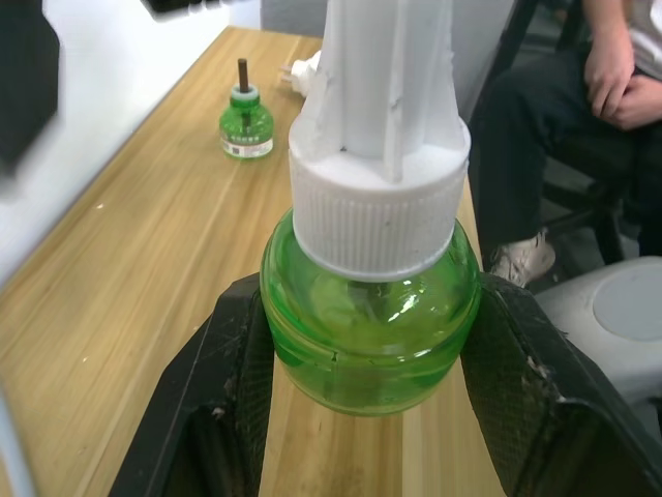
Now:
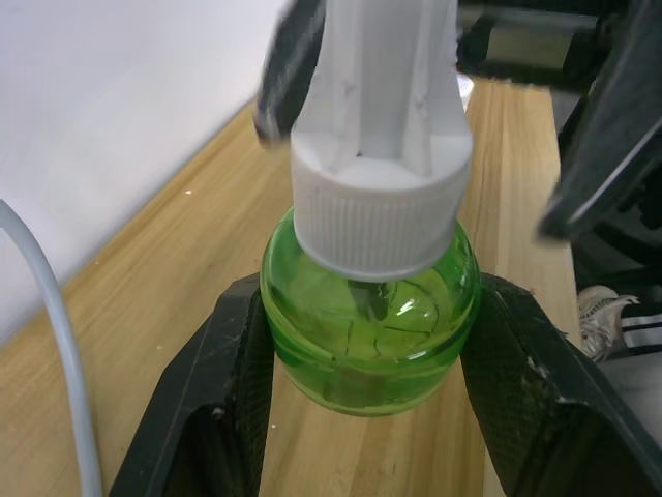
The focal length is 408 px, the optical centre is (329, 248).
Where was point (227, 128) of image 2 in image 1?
[135, 137]
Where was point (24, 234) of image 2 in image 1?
out of view
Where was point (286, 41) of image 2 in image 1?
moved
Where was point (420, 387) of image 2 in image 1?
on the gripper
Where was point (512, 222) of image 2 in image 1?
hidden
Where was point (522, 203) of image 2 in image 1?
hidden
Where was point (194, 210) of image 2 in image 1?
[109, 222]
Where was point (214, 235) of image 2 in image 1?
[131, 243]
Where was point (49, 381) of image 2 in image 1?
out of view
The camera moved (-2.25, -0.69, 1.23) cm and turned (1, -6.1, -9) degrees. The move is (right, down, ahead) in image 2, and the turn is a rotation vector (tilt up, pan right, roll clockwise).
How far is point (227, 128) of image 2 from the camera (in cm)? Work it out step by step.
Same point in image 1: (135, 137)
Lens distortion: small
With the camera's turn undone = (135, 137) rotated by (-1, 6.1, 9) degrees = (204, 125)
Parallax in x = 204 − 227 = -23 px
Pixels from centre = 204 − 329 = -125 px
Depth = (focal length × move right − pixels from centre × move ahead) / parallax = (408 × (-2.25) − (-125) × 1.23) / (-23) = (-918 − (-153.75)) / (-23) = -764.25 / (-23) = 33.2 cm
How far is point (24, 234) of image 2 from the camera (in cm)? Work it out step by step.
Same point in image 1: out of view, so can't triangulate
Depth ≈ 18.3 cm
